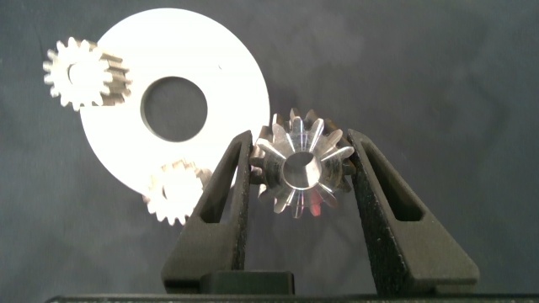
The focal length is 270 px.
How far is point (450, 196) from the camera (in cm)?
22.3
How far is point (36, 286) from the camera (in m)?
0.233
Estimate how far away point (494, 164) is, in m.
0.218
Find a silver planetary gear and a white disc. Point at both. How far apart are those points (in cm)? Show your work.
Silver planetary gear: pixel (180, 180), depth ≈ 17.9 cm
White disc: pixel (171, 43), depth ≈ 18.9 cm
Offset in the image plane ≈ 9.5 cm
Depth offset = 18.9 - 17.9 = 1.0 cm
Straight-line distance = sqrt(offset in the image plane^2 + depth offset^2) = sqrt(9.5^2 + 1.0^2) = 9.6 cm
